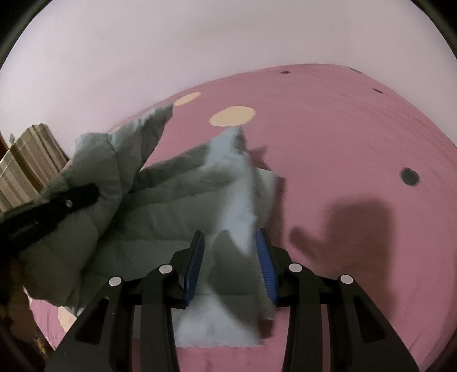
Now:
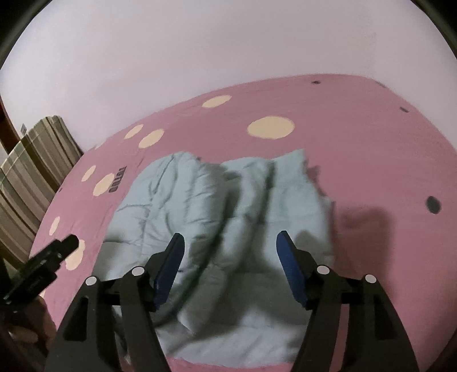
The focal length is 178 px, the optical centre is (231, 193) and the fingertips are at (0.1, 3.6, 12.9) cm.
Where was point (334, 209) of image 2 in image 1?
[283, 186]
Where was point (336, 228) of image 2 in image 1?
[285, 205]
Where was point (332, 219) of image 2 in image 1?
[279, 196]
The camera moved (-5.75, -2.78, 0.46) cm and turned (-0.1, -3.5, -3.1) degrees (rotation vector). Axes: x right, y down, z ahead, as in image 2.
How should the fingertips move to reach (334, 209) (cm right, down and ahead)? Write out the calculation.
Same point in image 1: (283, 186)
Lens distortion: too large to triangulate
Depth ≈ 21.6 cm
Right of the camera ≈ 14.2 cm
Down from the camera ≈ 2.3 cm
From the fingertips = (right, down, depth) - fingertips = (14.2, 2.3, 21.6) - (0.1, 3.6, 12.9) = (14.1, -1.3, 8.7) cm
If I closed now, would that point be between the fingertips? no
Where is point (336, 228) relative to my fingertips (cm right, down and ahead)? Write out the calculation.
Same point in image 1: (285, 205)
Lens distortion: too large to triangulate
Depth ≈ 19.9 cm
Right of the camera ≈ 13.7 cm
Down from the camera ≈ 4.6 cm
From the fingertips = (right, down, depth) - fingertips = (13.7, 4.6, 19.9) - (0.1, 3.6, 12.9) = (13.6, 1.0, 7.0) cm
If I closed now, would that point be between the fingertips? no
